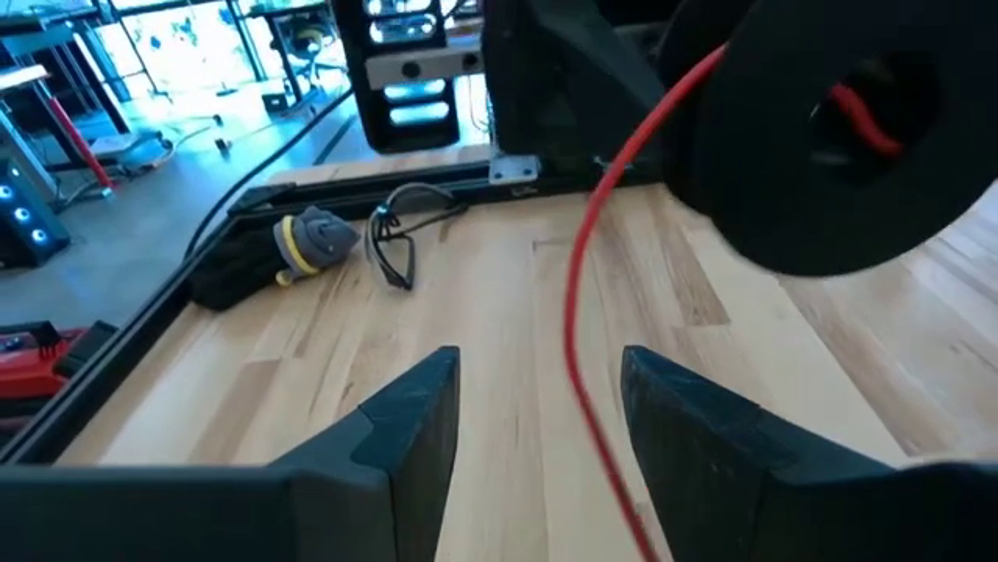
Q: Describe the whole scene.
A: Two dark gripper fingers reach over a light wooden tabletop, with a red cord hanging from a black round part at the upper right. A bundled dark cloth item with a yellow band and a looped dark cable lie near the table's black-framed edge. Behind the table is a workspace with a grey floor, desks and bright windows.
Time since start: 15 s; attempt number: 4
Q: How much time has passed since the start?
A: 15 s have passed since the start.
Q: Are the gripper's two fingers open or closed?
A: Open
Q: Find: distance between gripper tips and the spool at 811,142. Give it in cm.
A: Roughly 7 cm.
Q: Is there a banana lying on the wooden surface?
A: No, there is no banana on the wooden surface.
